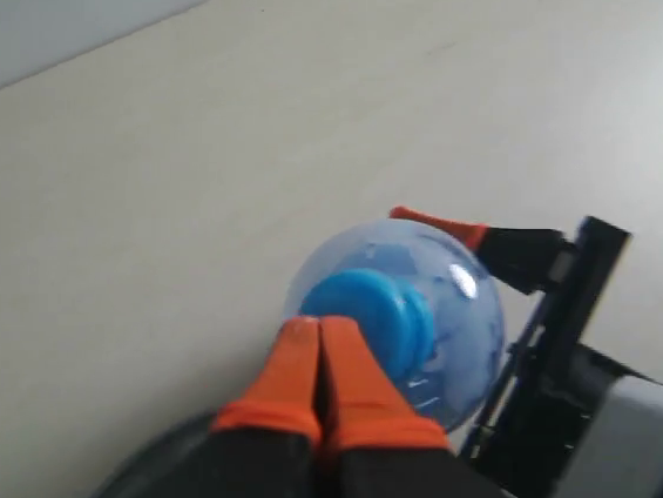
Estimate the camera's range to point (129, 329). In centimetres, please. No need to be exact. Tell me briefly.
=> The estimated depth of point (129, 329) from the camera is 37 centimetres.
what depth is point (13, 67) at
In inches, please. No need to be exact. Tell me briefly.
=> Point (13, 67) has a depth from the camera of 16 inches.
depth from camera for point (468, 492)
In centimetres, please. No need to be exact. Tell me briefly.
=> The depth of point (468, 492) is 7 centimetres.
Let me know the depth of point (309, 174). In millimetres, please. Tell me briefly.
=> From where the picture was taken, point (309, 174) is about 423 millimetres away.
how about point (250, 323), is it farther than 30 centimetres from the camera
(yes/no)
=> Yes
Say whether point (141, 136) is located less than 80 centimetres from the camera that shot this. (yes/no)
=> Yes
